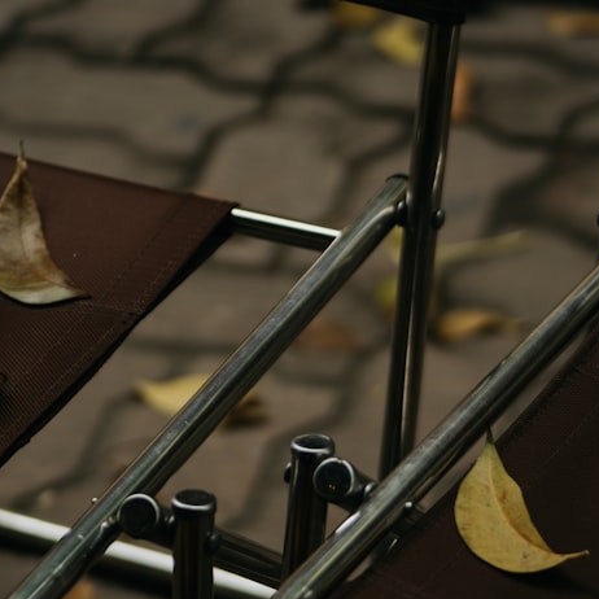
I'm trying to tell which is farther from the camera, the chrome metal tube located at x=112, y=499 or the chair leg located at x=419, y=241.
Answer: chair leg
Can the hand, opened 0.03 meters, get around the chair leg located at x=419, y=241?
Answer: yes
